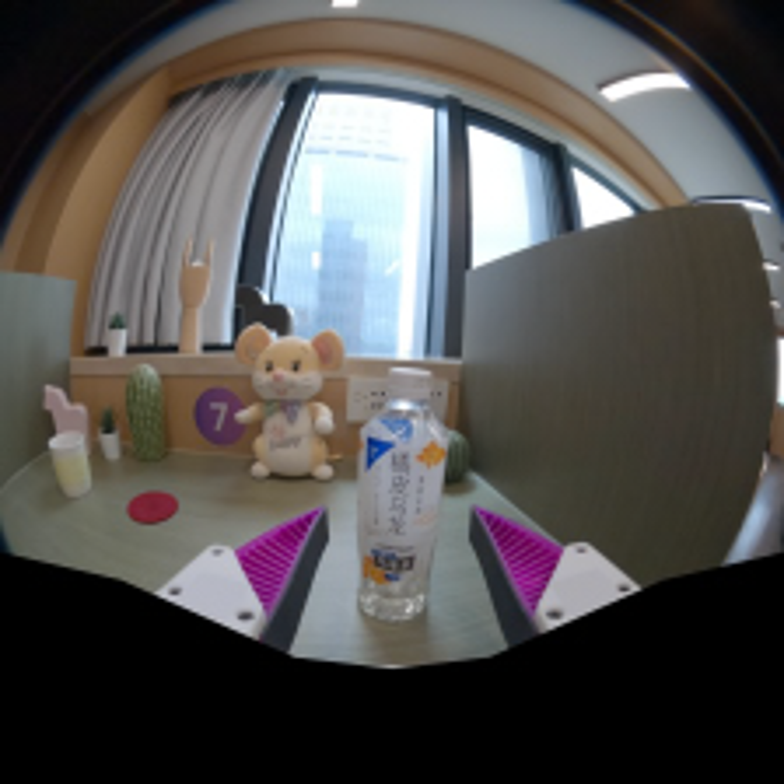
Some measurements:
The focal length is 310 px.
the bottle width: 5.6 centimetres
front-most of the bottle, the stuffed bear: The bottle
